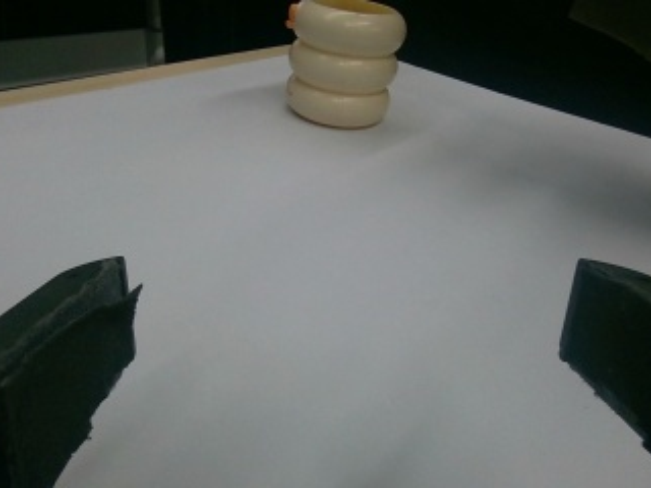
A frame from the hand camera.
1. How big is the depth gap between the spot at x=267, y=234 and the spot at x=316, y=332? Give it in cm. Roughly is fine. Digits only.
6
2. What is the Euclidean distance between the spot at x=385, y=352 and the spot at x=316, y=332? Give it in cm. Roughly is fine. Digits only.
3
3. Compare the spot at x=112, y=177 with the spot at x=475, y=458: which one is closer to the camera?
spot at x=475, y=458
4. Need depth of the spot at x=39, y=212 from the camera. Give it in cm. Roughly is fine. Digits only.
25
